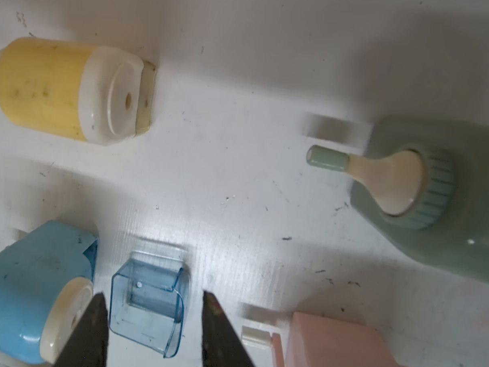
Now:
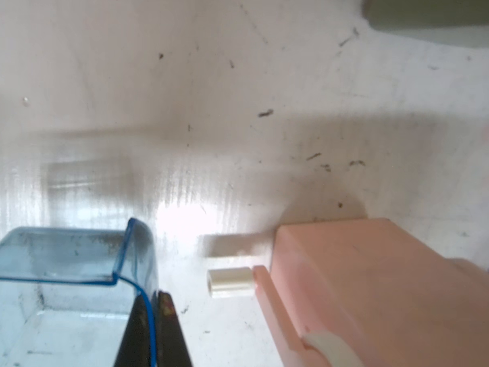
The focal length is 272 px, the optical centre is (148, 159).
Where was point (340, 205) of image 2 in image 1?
[343, 310]
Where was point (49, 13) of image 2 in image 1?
[175, 172]
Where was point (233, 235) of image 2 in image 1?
[262, 308]
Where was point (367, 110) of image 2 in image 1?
[358, 250]
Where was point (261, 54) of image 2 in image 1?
[284, 207]
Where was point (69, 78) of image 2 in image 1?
[179, 200]
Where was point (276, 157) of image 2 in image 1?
[293, 265]
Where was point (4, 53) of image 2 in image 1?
[152, 185]
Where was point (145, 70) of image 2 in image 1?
[218, 203]
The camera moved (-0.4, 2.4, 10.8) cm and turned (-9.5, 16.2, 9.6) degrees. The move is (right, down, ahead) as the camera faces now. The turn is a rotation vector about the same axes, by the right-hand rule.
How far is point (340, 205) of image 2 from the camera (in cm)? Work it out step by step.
In image 1: (343, 310)
Lens distortion: small, but non-square pixels can throw off triangulation
Depth: about 13.3 cm
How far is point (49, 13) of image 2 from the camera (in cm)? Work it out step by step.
In image 1: (175, 172)
Lens distortion: small, but non-square pixels can throw off triangulation
Depth: about 9.5 cm
